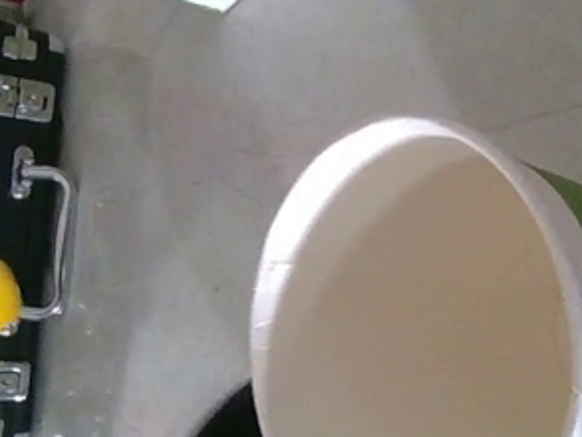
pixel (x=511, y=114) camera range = 10.3 inches.
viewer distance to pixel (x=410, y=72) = 12.0 inches.
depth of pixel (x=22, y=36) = 22.2 inches.
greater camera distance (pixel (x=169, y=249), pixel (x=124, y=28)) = Pixel (x=124, y=28).
